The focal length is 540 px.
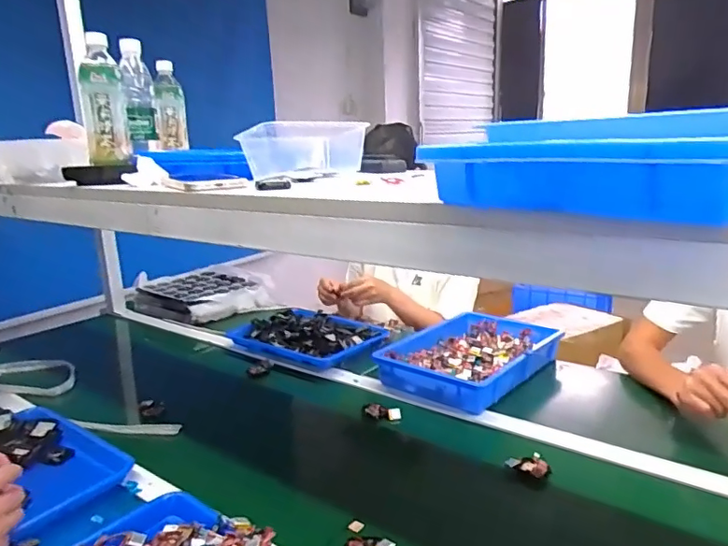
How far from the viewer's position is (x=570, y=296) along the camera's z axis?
278.8 cm

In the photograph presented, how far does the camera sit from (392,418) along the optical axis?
2.984ft

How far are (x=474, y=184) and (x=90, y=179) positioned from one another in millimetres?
579

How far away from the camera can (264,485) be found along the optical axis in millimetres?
955

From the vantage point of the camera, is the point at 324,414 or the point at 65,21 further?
the point at 65,21

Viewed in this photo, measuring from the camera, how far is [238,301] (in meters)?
1.469

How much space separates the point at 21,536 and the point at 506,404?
0.773 metres

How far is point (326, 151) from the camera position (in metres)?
0.750

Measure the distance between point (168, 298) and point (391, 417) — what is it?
850 mm

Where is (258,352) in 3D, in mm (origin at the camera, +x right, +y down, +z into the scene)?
(-229, 173, 1173)

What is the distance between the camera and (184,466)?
86.6cm

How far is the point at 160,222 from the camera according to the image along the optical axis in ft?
2.171

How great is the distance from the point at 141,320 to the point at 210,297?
228 mm

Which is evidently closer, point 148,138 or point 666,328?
point 148,138

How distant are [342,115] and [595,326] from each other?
1.587m

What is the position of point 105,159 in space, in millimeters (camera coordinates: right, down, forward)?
(-389, -171, 815)

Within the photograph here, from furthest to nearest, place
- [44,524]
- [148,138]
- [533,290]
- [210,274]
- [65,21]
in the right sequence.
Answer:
[533,290] > [210,274] > [65,21] > [148,138] > [44,524]

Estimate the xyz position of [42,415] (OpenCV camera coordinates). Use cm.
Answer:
(-54.5, 24.2, 91.9)

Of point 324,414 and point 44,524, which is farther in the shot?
point 324,414

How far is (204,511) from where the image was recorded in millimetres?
721

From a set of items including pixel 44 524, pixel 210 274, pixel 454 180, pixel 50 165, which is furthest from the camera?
pixel 210 274

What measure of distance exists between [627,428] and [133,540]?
766mm

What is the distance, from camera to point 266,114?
2353 millimetres
